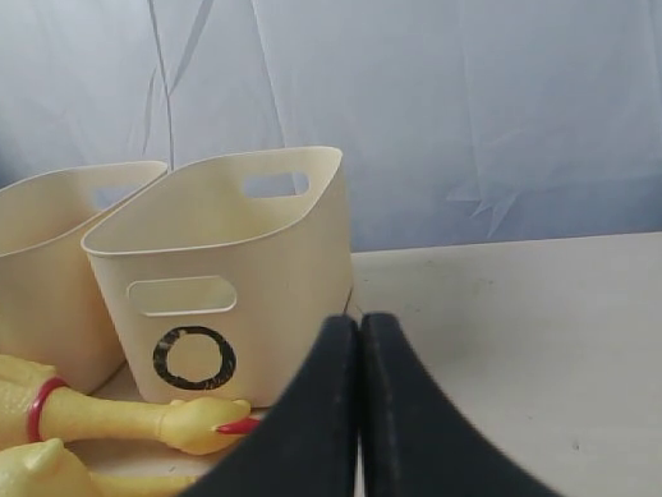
From the wrist cam's point of view, where is the small rubber chicken at column 36, row 483 relative to the gripper's aim, horizontally and vertically (m)?
Left: 0.175m, down: 0.200m
Forward distance along the tool axis, fingertips to the small rubber chicken at column 36, row 483 (m)?
Roughly 0.172m
